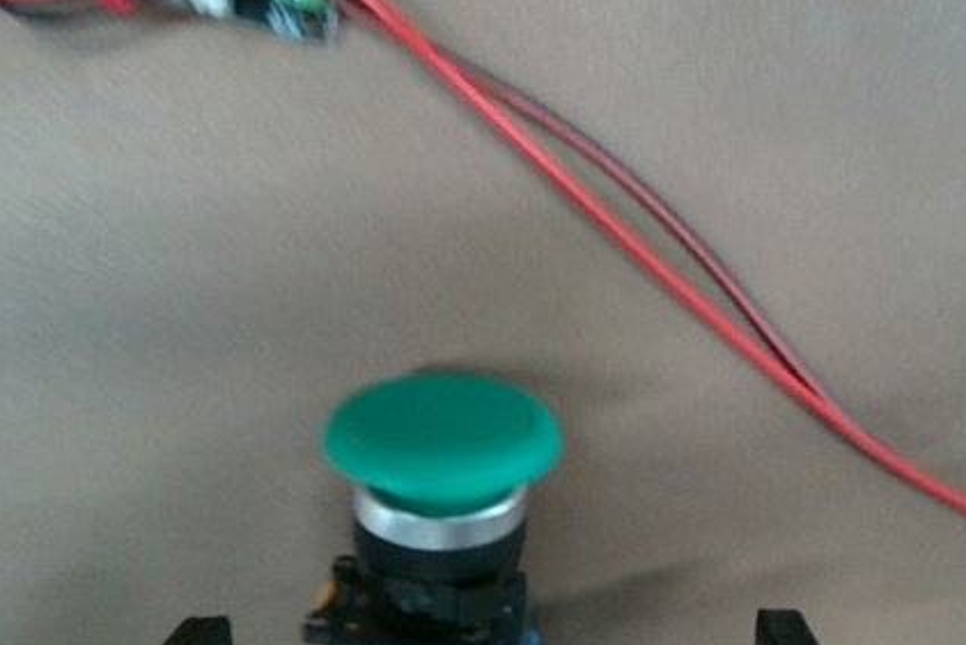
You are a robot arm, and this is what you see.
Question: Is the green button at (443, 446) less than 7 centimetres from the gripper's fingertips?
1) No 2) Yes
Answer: 2

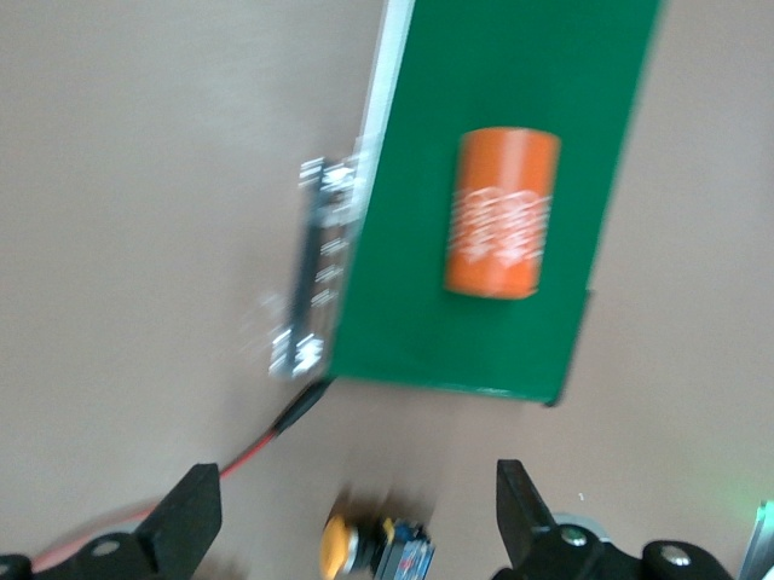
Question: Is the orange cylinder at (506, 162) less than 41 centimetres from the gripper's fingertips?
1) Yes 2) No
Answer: 1

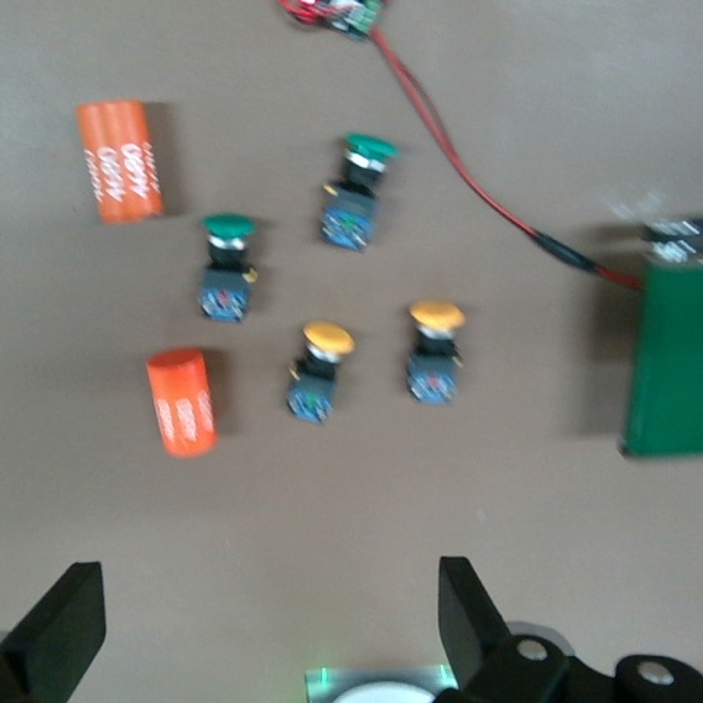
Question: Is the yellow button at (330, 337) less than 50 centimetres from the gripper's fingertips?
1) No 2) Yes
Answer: 2

